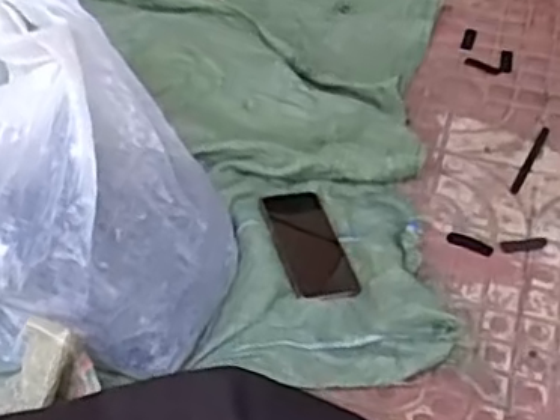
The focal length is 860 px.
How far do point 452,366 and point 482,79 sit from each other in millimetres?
541

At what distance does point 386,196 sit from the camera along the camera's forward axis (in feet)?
3.63

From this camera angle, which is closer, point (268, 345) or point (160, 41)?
point (268, 345)

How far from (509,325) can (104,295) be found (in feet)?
1.52

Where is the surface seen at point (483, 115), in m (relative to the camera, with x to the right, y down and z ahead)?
(0.296, -0.138, 1.265)

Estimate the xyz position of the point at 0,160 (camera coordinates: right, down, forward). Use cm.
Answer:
(-29.1, -5.2, 87.9)

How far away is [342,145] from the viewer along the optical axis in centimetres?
109.2

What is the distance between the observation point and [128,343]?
0.86 m

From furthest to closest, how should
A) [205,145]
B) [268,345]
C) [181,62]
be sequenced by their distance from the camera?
[181,62], [205,145], [268,345]

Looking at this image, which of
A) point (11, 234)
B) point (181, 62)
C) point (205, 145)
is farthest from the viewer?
point (181, 62)

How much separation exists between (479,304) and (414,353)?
14.0 centimetres

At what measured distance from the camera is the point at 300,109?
1.18 m

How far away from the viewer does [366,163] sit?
111.1 cm

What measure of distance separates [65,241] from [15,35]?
0.27 meters

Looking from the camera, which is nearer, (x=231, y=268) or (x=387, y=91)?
(x=231, y=268)

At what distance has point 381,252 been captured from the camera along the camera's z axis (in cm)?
101.5

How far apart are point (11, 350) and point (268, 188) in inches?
14.54

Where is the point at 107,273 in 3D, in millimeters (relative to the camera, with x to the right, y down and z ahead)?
(-173, 64, 855)

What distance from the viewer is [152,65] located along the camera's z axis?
1214mm

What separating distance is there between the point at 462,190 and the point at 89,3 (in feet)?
2.01

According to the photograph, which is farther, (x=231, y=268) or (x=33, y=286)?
(x=231, y=268)

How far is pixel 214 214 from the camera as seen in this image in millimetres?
983

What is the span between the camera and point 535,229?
1.10 m
